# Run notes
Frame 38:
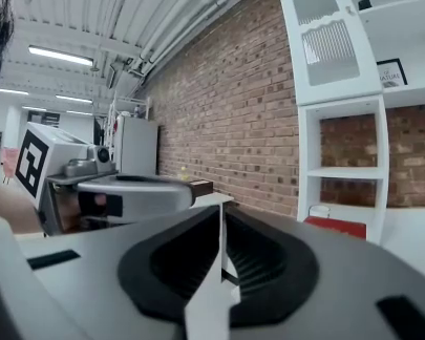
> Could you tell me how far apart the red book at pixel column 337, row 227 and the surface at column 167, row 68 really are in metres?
roughly 2.67 m
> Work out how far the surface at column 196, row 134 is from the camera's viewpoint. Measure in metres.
1.57 m from the camera.
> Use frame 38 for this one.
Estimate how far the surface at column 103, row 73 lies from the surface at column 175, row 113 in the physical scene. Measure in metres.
I'd say 2.93 m.
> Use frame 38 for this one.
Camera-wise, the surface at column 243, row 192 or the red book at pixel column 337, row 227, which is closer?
the red book at pixel column 337, row 227
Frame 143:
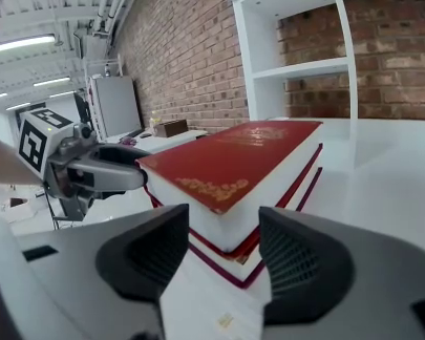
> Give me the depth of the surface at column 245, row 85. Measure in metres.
Close to 0.75 m.
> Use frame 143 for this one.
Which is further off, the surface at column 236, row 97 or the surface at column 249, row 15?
Farther: the surface at column 236, row 97
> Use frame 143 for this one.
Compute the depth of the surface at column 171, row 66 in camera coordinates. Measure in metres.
Close to 1.16 m.
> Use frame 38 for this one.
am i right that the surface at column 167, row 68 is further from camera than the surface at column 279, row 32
Yes
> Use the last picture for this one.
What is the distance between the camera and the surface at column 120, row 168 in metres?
Estimated at 0.19 m.
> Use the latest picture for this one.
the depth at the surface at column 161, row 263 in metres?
The depth is 0.08 m.
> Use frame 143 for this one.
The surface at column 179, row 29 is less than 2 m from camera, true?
Yes
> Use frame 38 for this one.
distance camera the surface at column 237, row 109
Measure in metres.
Roughly 1.13 m.
